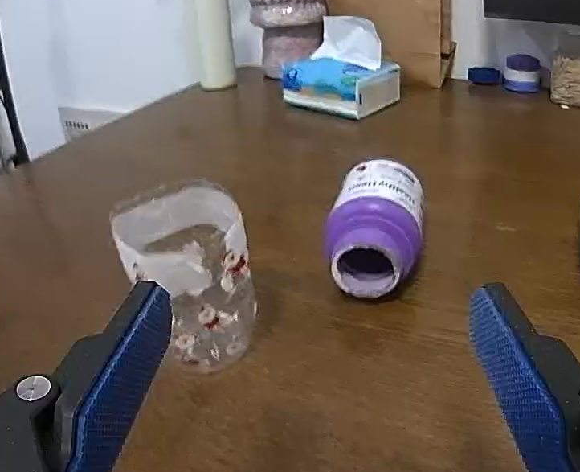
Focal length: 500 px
The depth of pixel (x=308, y=366) is 28 cm.
The depth of pixel (x=124, y=158) is 58 cm.
The depth of pixel (x=101, y=441) is 8 cm.
The depth of pixel (x=510, y=387) is 9 cm.
The depth of pixel (x=419, y=51) is 70 cm.
The depth of pixel (x=247, y=186) is 48 cm.
The camera depth at pixel (x=313, y=128) is 61 cm.
